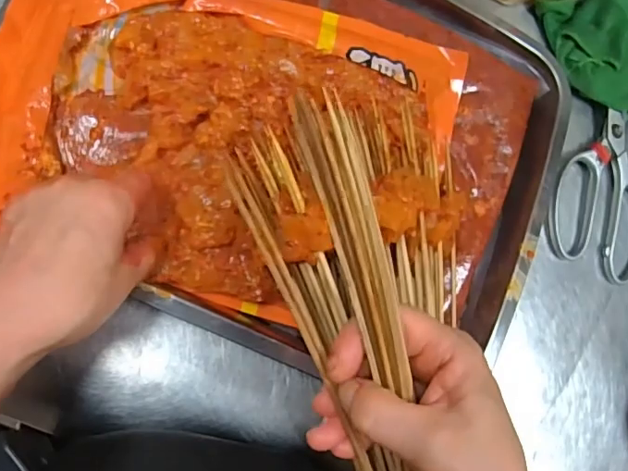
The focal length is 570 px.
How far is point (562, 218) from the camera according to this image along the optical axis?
43.3 cm

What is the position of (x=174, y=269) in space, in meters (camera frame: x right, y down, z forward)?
(-0.084, 0.020, 0.337)

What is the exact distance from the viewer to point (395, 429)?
224mm

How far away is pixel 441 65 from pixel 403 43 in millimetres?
30

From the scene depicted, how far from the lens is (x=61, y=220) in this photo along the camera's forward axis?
0.255 meters

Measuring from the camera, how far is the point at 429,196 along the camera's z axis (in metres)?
0.315

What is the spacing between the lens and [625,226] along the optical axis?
0.462 meters

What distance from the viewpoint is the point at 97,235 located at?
257 mm

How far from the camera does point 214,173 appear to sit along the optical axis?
0.336 meters

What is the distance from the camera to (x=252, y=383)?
0.363m

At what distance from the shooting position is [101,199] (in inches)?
10.43

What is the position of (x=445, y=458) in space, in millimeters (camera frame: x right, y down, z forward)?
(58, 89, 222)

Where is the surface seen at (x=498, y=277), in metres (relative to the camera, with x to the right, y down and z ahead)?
(0.129, 0.024, 0.381)
